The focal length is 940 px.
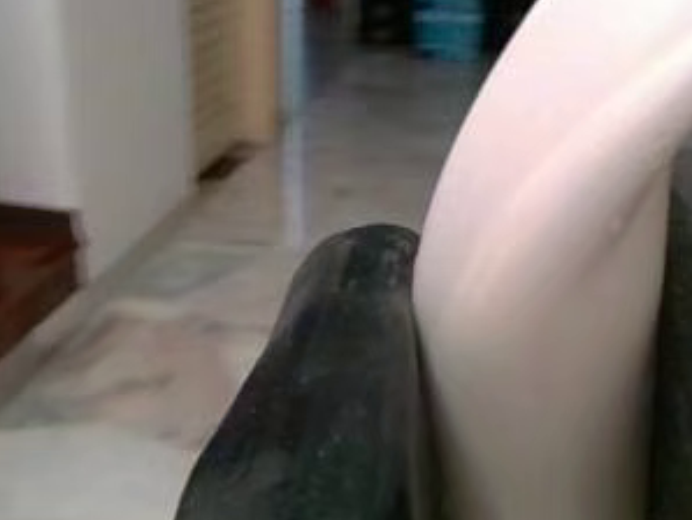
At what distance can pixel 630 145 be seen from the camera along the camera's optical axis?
59 mm

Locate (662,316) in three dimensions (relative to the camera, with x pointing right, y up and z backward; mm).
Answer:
(24, -4, -71)

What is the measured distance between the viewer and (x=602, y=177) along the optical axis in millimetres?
60

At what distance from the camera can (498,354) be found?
0.221 feet

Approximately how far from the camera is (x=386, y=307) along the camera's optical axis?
0.242ft

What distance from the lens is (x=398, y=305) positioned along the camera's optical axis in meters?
0.074

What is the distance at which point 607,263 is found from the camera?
0.209 ft

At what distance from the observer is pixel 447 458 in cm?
7.5

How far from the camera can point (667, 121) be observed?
0.059m

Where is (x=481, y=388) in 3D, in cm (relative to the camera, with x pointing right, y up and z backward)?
(1.0, -0.9, -6.9)

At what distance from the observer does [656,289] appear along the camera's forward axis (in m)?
0.069
